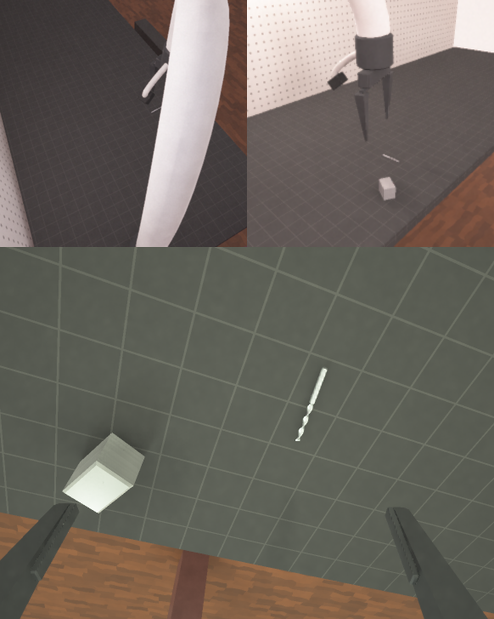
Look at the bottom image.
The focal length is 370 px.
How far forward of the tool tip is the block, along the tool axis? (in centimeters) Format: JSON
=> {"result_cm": 6.8}
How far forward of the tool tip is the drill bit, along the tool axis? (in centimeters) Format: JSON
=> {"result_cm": 9.6}
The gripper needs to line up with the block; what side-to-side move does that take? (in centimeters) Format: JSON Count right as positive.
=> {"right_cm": -7.7}
